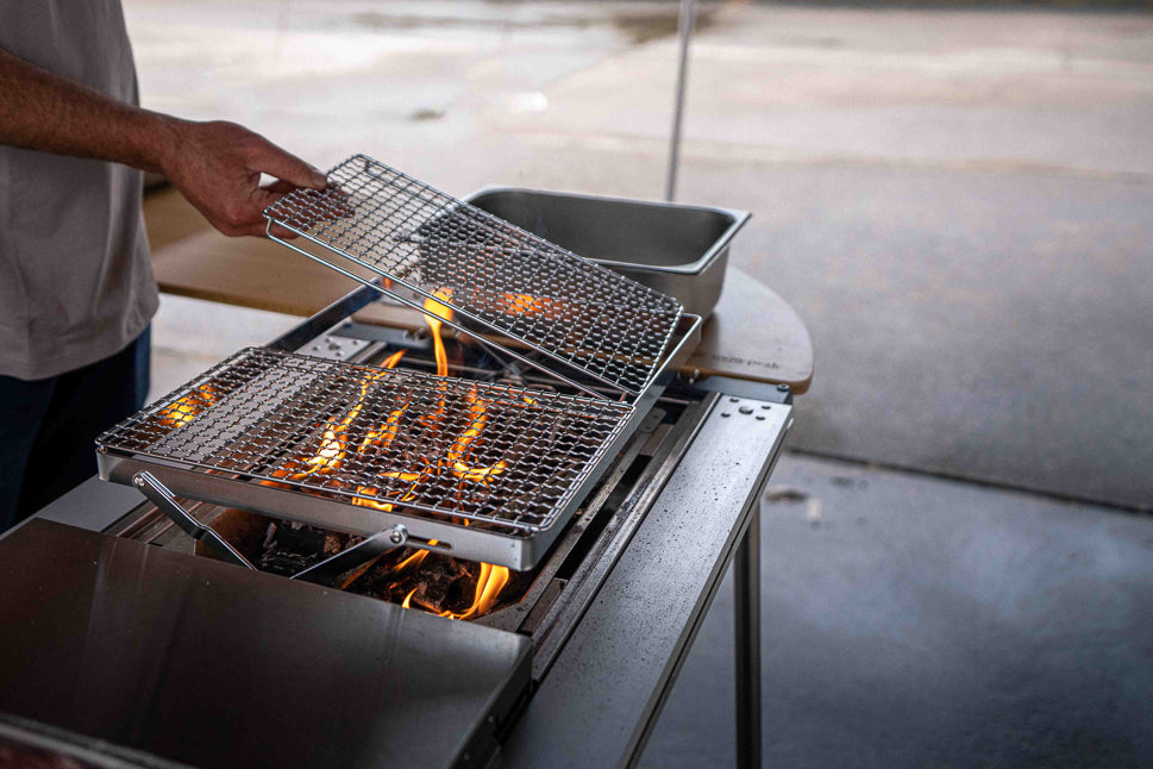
(1) please estimate depth for the stainless steel grill grate seen at [381, 438]
a: 1.12 m
b: 3.69 m
c: 2.03 m
Solution: a: 1.12 m
(2) please estimate depth for point [33, 266]
a: 0.58 m
b: 0.38 m
c: 1.37 m
d: 0.89 m
Solution: c: 1.37 m
(3) please estimate depth for point [13, 361]
a: 0.74 m
b: 1.36 m
Solution: b: 1.36 m
(4) please estimate depth for point [631, 247]
a: 0.34 m
b: 1.56 m
c: 0.73 m
Solution: b: 1.56 m
(5) please estimate depth for point [85, 694]
a: 0.91 m
b: 0.45 m
Solution: a: 0.91 m
(6) What distance is there between the stainless steel grill grate seen at [381, 438] and point [33, 266]?
a: 0.44 m
b: 0.65 m
Solution: a: 0.44 m
